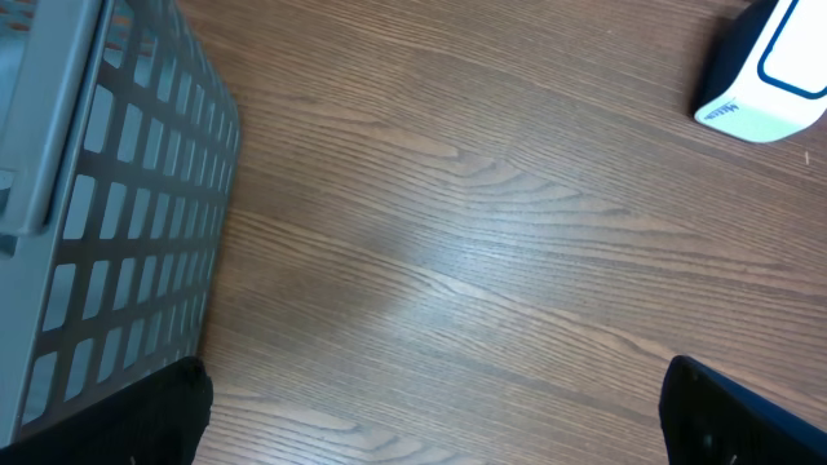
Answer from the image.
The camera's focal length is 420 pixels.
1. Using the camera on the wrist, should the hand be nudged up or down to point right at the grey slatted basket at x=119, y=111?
Needs to go up.
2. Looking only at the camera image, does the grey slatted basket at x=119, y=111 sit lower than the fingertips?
No.
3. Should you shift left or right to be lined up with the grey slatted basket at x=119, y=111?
Should be left.
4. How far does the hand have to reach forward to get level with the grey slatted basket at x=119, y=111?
Estimated 4.1 inches.
